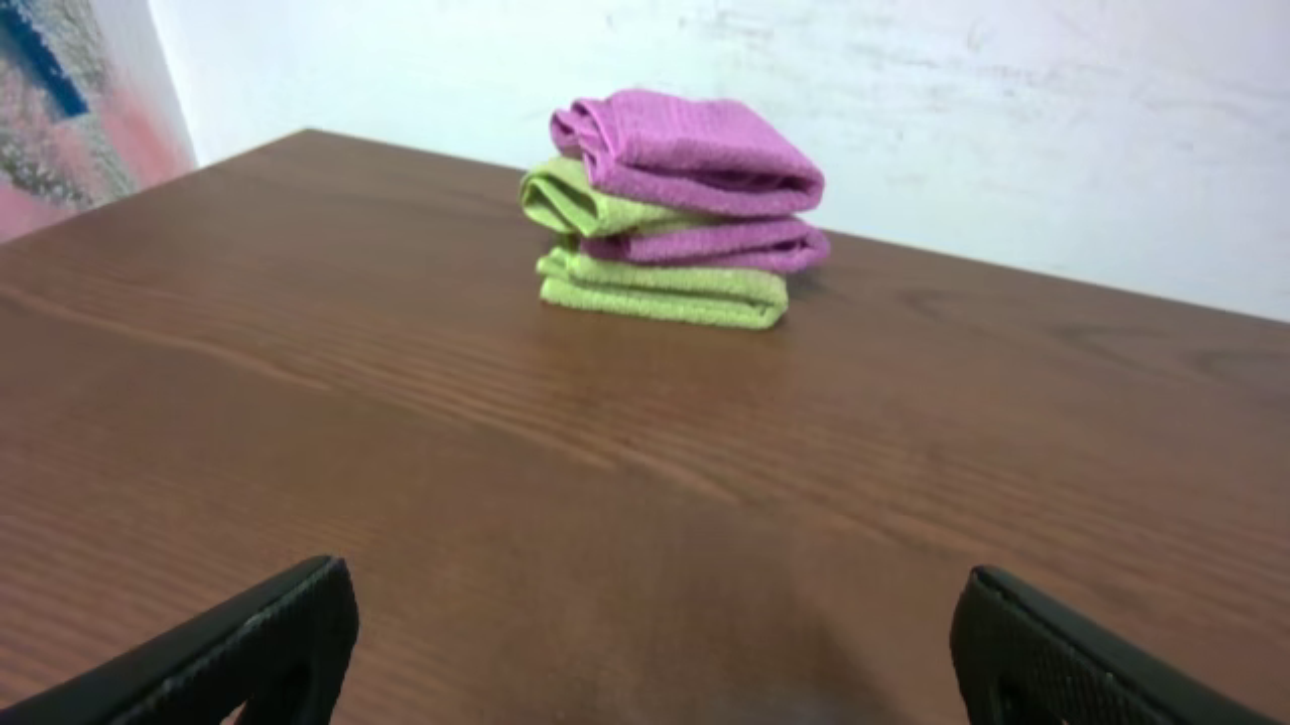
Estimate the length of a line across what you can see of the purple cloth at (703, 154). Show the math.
True size: about 16.2 cm
Edge pixels: (553, 137), (817, 168)
Apparent size = sqrt((817 - 553)^2 + (168 - 137)^2) = 266 px
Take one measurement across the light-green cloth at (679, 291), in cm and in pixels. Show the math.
True size: about 16.2 cm
Edge pixels: (539, 269), (786, 308)
Apparent size = sqrt((786 - 539)^2 + (308 - 269)^2) = 250 px
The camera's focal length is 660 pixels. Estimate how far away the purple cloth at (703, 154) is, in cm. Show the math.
Distance from the camera = focal length * true size / apparent size = 660 * 16.2 / 266 = 40.2 cm
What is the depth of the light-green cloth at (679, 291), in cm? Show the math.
Distance from the camera = focal length * true size / apparent size = 660 * 16.2 / 250 = 42.8 cm
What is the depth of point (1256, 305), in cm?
55.3
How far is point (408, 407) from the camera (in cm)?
34.5
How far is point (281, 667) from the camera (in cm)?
7.9
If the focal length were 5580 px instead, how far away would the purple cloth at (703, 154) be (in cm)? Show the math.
Distance from the camera = focal length * true size / apparent size = 5580 * 16.2 / 266 = 339.8 cm
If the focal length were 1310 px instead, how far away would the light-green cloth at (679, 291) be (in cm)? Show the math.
Distance from the camera = focal length * true size / apparent size = 1310 * 16.2 / 250 = 84.9 cm
